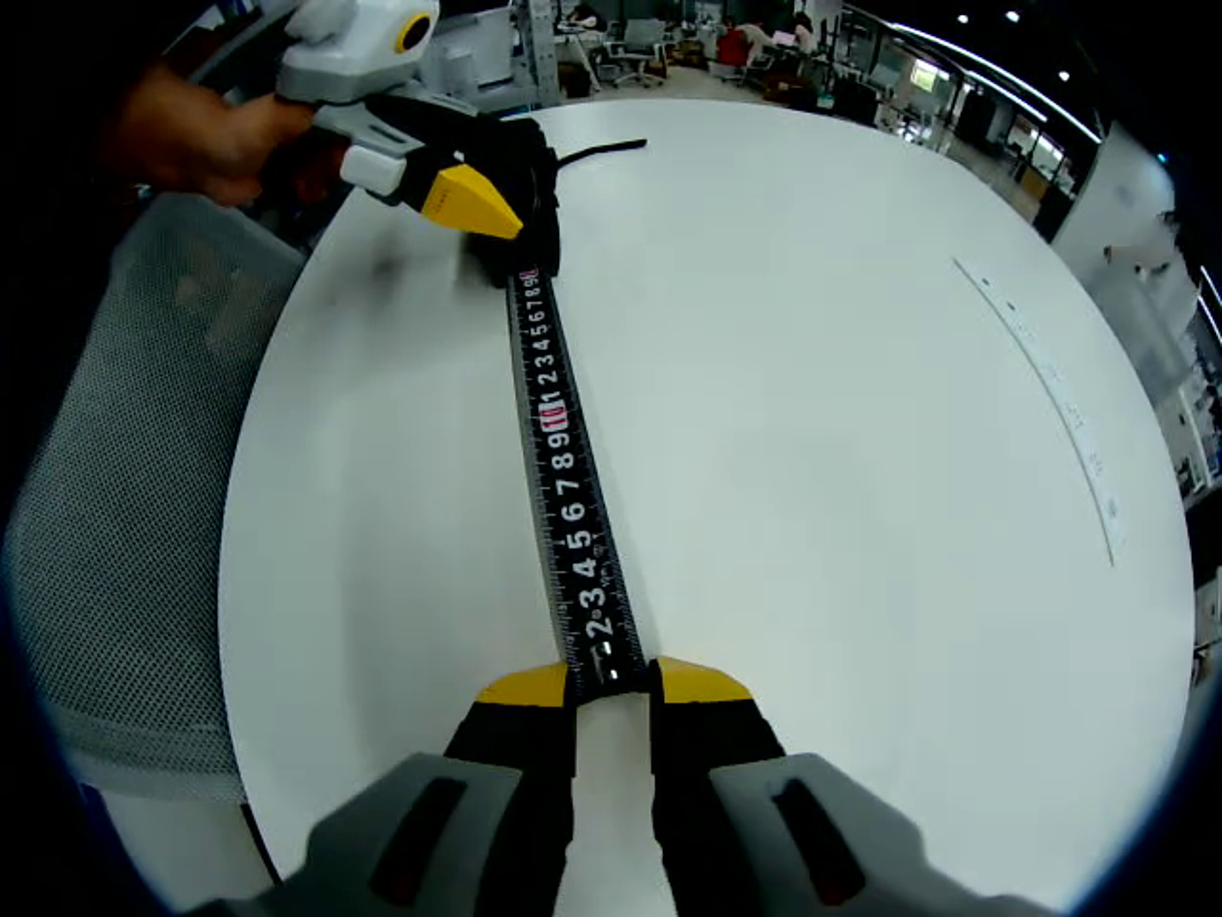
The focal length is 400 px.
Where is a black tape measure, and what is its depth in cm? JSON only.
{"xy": [592, 612], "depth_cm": 11.6}
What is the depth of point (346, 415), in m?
0.17
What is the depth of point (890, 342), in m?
0.18
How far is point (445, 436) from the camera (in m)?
0.17
